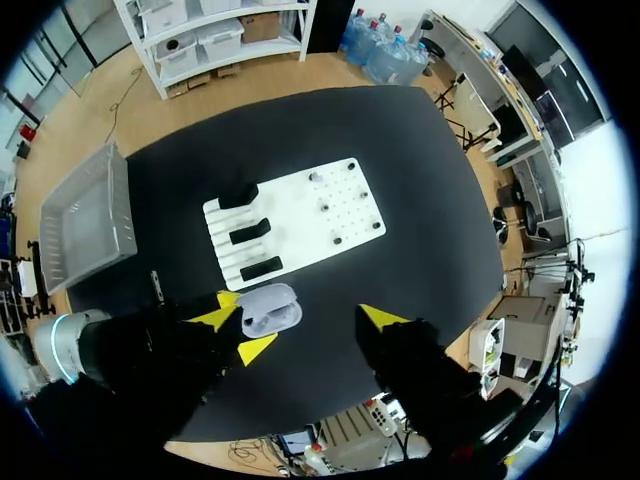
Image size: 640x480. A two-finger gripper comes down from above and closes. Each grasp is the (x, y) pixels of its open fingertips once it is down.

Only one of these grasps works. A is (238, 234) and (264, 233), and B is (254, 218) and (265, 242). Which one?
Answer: B

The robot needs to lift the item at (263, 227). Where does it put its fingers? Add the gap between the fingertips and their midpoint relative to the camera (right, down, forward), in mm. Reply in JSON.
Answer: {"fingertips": [[246, 222], [255, 246]], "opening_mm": 41, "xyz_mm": [-89, 1, 330]}

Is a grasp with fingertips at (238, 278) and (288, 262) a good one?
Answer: Yes

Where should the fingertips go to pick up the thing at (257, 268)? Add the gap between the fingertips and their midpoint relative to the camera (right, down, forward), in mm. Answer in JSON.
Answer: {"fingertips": [[258, 256], [266, 280]], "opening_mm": 41, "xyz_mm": [-71, 56, 330]}

